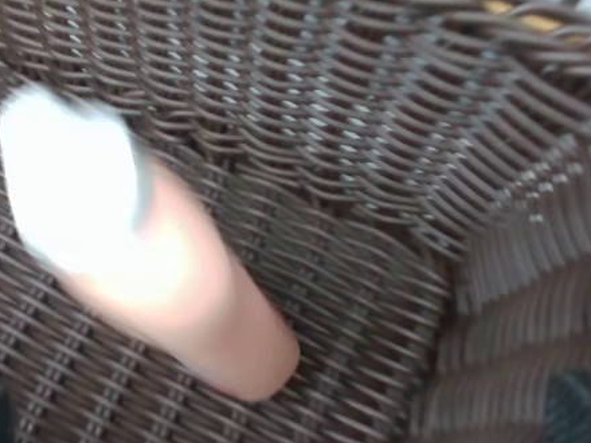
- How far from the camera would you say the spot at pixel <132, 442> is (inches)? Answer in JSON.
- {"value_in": 10.3}
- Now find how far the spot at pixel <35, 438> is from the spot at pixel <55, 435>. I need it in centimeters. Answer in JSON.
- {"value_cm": 0.6}
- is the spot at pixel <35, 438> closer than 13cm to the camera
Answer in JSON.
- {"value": false}
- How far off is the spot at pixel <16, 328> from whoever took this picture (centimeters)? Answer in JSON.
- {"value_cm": 26.7}
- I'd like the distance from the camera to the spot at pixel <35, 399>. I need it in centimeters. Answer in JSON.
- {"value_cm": 26.1}
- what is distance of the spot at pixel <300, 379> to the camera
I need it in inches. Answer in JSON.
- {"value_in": 10.6}
